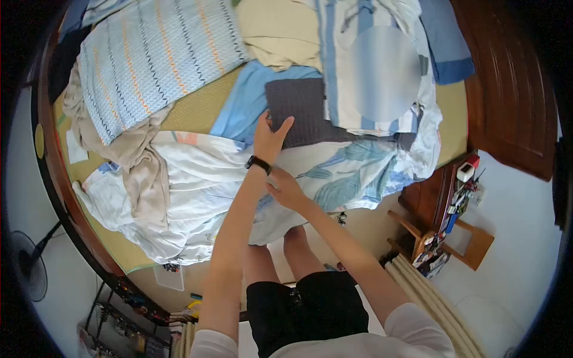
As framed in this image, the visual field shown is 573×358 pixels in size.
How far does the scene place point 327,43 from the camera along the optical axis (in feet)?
1.18

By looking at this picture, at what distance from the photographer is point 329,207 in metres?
0.57

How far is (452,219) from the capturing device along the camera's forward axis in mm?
788

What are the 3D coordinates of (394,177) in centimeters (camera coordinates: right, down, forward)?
(40.2, -2.0, 59.9)

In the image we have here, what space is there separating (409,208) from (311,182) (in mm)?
1115

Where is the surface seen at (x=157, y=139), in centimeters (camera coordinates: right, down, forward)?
(-34.3, -11.6, 39.0)

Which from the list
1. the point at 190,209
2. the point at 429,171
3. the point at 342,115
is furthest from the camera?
the point at 429,171

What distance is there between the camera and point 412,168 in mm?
610

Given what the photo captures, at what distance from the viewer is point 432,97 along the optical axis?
0.49 m

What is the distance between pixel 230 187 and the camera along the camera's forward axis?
47.9 centimetres

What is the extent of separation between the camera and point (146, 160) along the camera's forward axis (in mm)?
394

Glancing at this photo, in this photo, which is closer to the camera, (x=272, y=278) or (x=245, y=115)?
(x=245, y=115)

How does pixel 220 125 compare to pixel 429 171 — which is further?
pixel 429 171

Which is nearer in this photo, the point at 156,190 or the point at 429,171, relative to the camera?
the point at 156,190

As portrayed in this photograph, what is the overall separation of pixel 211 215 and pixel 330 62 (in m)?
0.53

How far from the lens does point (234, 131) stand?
43.2cm

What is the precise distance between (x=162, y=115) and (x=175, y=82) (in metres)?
0.10

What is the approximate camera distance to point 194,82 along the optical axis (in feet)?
1.17

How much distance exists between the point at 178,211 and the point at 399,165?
2.490 feet

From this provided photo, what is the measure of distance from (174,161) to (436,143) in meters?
0.97

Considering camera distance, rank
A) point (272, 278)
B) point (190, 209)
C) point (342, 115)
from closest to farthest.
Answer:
point (342, 115)
point (190, 209)
point (272, 278)

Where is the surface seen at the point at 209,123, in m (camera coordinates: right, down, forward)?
(-0.203, -0.159, 0.440)

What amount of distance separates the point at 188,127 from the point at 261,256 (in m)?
0.47
